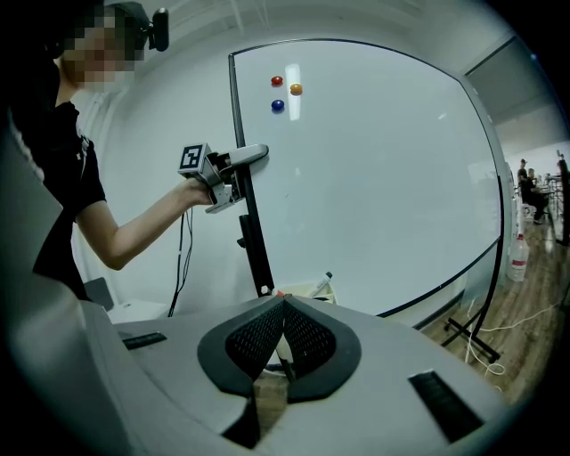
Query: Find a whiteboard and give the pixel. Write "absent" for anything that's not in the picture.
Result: (374, 169)
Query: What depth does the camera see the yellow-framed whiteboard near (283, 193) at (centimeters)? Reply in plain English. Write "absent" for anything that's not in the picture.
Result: absent
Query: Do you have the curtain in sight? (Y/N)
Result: N
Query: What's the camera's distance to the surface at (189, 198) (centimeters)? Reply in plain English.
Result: In this image, the depth of the surface at (189, 198) is roughly 24.7 cm.
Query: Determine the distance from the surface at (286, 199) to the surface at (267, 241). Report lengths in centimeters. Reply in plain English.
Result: Measured in 3D, the distance from the surface at (286, 199) to the surface at (267, 241) is 9.3 cm.
